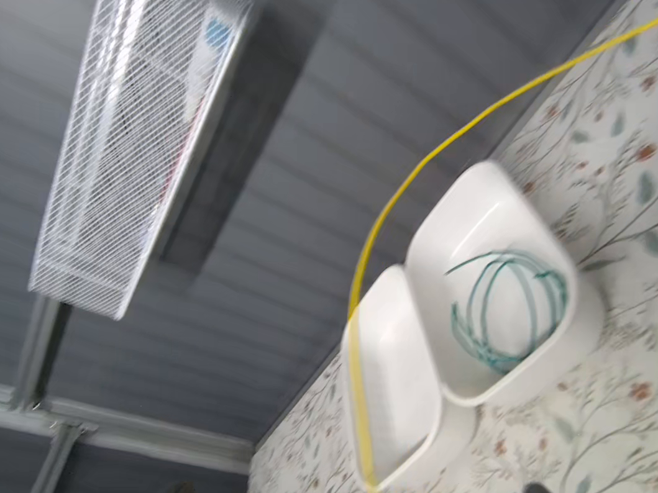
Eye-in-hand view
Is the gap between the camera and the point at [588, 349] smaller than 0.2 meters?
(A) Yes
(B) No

B

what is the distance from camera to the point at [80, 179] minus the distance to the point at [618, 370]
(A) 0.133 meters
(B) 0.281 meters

A

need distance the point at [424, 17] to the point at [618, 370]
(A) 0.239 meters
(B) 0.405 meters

B

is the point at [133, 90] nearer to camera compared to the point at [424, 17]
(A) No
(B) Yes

B

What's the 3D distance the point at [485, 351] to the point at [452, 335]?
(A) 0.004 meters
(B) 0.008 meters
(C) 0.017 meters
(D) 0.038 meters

D

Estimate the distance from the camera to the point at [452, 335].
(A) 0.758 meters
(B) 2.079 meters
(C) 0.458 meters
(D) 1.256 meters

C

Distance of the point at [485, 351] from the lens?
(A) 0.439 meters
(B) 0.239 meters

A

